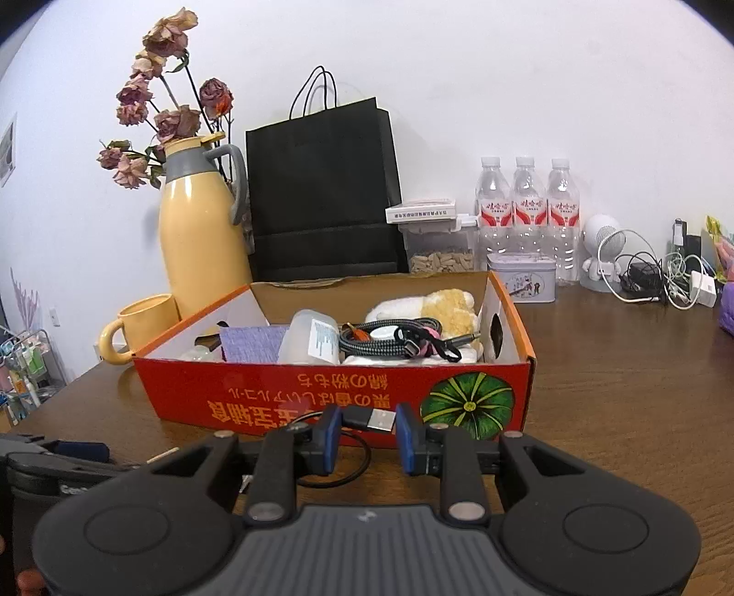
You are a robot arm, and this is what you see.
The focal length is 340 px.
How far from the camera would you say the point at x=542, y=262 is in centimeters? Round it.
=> Its depth is about 44 centimetres.
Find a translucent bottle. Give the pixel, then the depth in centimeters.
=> x=312, y=342, 24 centimetres
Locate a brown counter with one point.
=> x=620, y=390
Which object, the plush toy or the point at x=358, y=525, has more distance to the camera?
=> That would be the plush toy.
